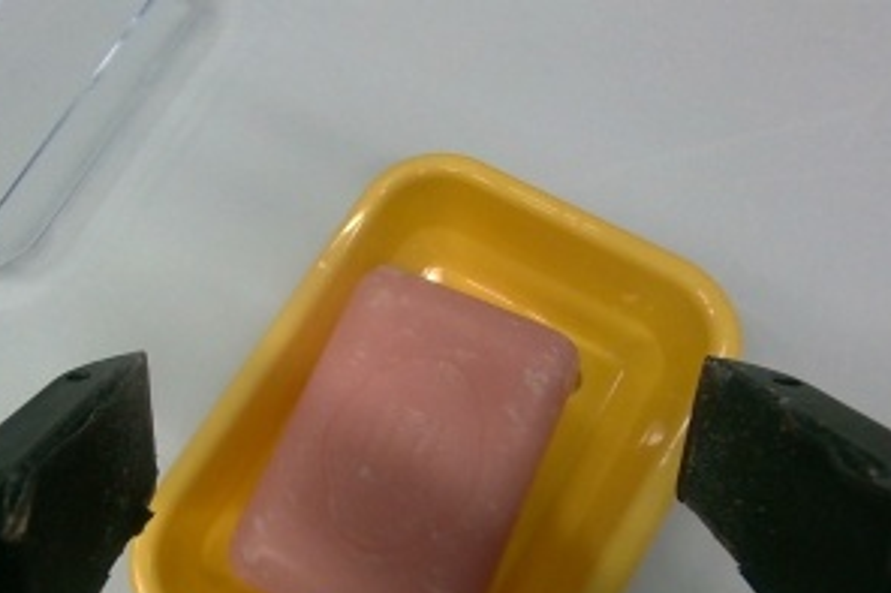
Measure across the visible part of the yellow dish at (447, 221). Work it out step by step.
Real size ≈ 9.3 cm
Opposite edges: (243, 367), (629, 571)
Size in the image = √((629 − 243)² + (571 − 367)²) = 437 px
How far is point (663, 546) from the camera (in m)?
0.163
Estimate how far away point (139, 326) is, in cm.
19.7
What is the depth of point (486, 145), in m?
0.201
